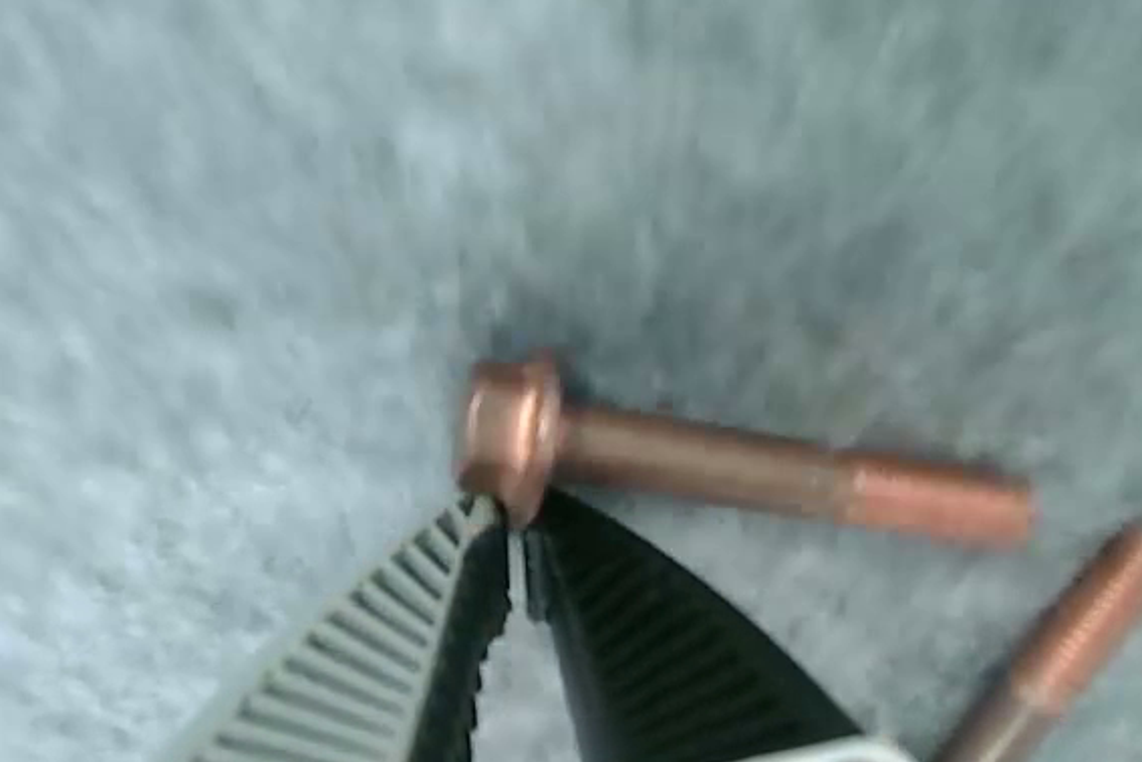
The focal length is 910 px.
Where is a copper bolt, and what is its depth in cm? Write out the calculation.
Position in the image: (748, 470)
Edges: (462, 422), (947, 542)
Span in the image = √((947 − 462)² + (542 − 422)²) = 500 px
Physical span ≈ 6.3 cm
Depth = focal length × physical span / span in the image = 910 × 6.3 / 500 = 11.5 cm
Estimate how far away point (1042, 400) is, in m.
0.105
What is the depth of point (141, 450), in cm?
10.9
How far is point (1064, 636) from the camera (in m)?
0.122
